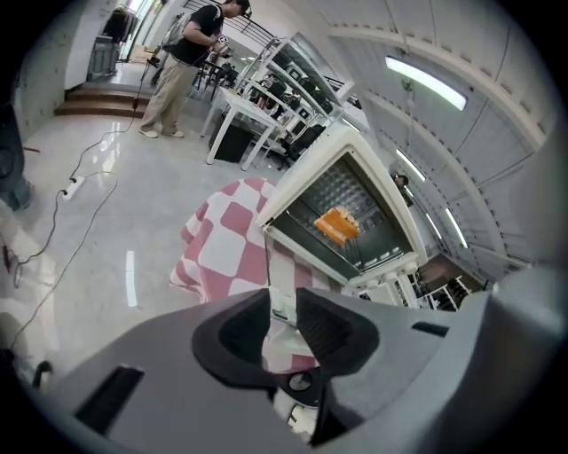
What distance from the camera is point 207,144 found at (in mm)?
1504

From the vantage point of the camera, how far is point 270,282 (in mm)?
254

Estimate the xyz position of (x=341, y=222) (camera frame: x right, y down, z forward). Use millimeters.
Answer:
(137, -7, 295)

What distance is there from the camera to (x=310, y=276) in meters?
0.336

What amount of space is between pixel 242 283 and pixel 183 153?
1.644 meters

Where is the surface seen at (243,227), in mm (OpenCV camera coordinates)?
(-84, 5, 288)

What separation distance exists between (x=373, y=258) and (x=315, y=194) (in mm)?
292

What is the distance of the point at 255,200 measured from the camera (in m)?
0.362

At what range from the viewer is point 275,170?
7.590 feet

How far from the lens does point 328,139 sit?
17.4 centimetres

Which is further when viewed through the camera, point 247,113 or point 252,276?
point 247,113

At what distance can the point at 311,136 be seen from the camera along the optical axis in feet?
6.728

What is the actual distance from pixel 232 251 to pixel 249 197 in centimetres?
17.1

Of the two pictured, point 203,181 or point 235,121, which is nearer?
point 203,181

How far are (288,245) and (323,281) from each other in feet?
0.522

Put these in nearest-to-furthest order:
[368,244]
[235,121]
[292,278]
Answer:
[292,278]
[368,244]
[235,121]

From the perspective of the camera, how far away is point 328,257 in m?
0.378

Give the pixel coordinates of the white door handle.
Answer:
(280, 297)
